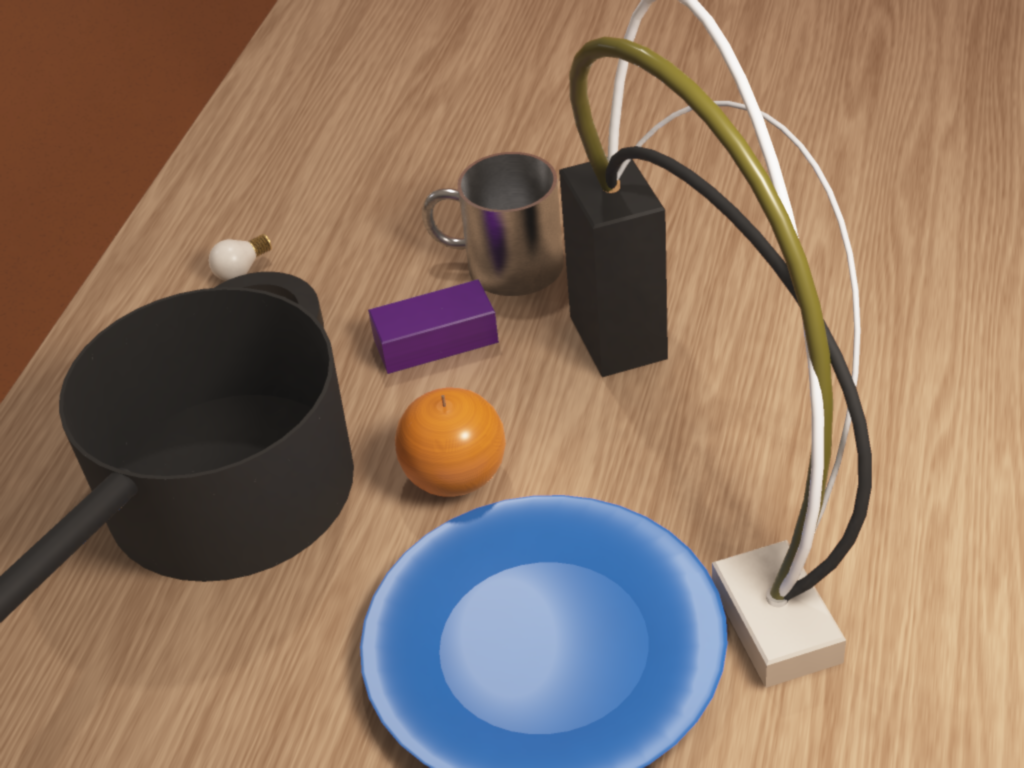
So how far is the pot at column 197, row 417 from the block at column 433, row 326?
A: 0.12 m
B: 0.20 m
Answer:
B
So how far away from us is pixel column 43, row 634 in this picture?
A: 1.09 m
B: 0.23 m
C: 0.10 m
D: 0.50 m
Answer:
A
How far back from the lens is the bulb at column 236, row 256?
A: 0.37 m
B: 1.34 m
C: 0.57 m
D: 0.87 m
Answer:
B
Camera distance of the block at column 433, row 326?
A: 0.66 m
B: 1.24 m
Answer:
B
